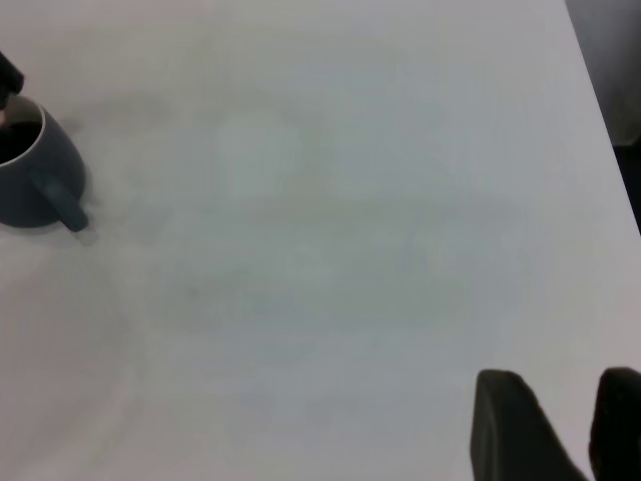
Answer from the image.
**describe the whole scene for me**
a pale, slightly shiny tabletop fills most of the view, and it's mostly empty. a dark blue-grey mug sits at the left edge, partly cut off, with something black at its rim. two black gripper fingers poke in at the bottom right, and there's a darker area past the table's edge at the top right.

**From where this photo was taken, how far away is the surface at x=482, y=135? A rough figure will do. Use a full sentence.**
Along the camera's viewing axis, the surface at x=482, y=135 is 63 cm out.

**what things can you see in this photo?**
there's a dark mug, a pale tabletop, and black gripper fingers at the edge of the view.

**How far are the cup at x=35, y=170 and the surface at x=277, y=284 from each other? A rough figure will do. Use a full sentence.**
The Euclidean distance from the cup at x=35, y=170 to the surface at x=277, y=284 measures 22 cm.

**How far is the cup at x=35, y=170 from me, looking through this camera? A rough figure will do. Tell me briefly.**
The cup at x=35, y=170 sits 50 cm from the camera.

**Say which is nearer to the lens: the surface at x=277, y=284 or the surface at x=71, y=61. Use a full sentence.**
Between the surface at x=277, y=284 and the surface at x=71, y=61, the one that comes first in depth is the surface at x=277, y=284.

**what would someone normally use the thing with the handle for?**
it's normally used for drinking things like coffee or tea.

